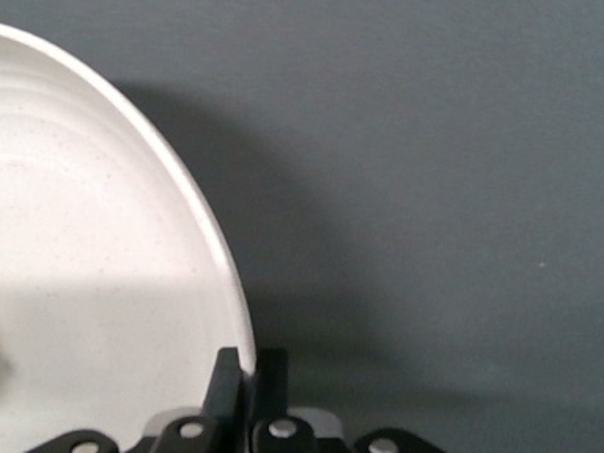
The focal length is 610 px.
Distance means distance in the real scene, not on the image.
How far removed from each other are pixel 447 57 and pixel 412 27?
0.01 metres

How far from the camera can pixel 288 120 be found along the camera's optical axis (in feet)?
0.64

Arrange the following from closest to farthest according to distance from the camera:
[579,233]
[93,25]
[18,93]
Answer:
[18,93], [579,233], [93,25]

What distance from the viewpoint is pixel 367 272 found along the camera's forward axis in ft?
0.65

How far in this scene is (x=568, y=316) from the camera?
18.8cm

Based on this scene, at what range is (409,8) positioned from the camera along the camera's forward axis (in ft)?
0.60

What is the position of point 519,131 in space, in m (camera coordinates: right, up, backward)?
(0.065, 0.028, -0.181)

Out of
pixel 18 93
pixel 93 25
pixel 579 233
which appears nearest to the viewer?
pixel 18 93

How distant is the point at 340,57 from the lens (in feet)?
0.62

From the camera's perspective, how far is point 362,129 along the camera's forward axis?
191mm

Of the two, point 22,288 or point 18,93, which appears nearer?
point 18,93

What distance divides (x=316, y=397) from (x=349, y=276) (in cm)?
4.3

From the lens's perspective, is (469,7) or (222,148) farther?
(222,148)

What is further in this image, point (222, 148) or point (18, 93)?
point (222, 148)

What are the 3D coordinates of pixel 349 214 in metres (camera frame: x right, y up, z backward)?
(0.015, 0.004, -0.196)

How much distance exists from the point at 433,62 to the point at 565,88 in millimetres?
39

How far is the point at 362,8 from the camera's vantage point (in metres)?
0.18

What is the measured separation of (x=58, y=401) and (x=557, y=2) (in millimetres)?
191

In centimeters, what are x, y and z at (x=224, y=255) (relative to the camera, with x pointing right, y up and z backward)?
(-1.7, -0.6, -13.6)

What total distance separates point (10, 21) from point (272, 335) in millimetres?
146

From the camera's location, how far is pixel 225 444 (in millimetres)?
129

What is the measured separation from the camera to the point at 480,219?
188mm

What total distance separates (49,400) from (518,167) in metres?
0.16
